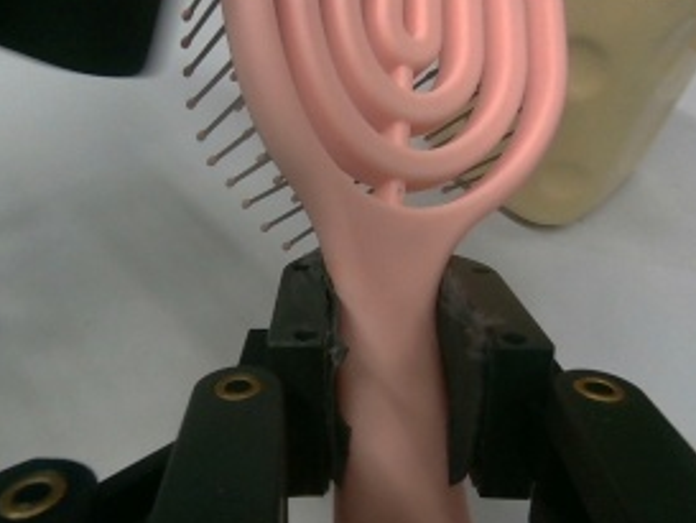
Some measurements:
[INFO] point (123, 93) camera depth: 30.7 centimeters.
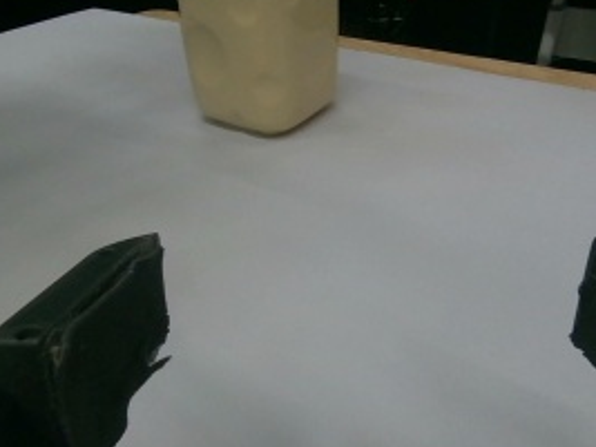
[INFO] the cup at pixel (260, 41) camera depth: 28.2 centimeters.
